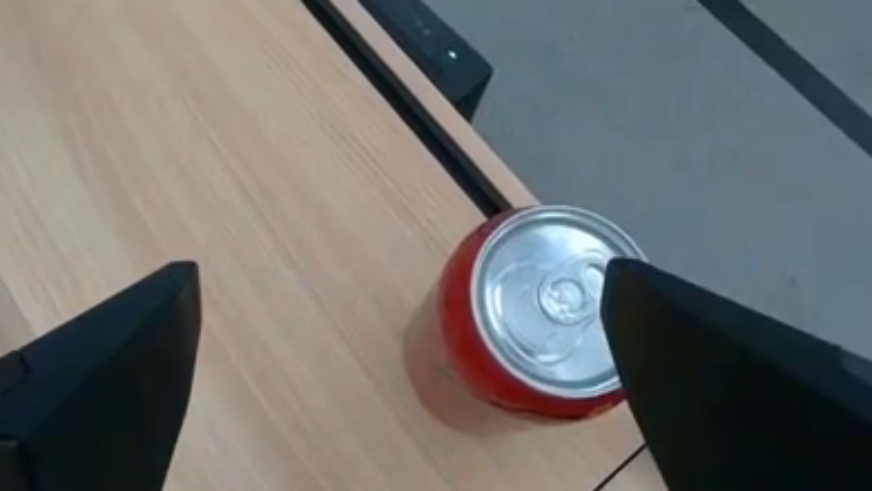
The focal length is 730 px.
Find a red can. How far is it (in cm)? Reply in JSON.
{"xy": [522, 273], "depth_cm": 20.8}
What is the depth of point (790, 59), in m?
1.416
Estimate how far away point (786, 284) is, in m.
1.228
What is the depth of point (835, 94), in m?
1.388
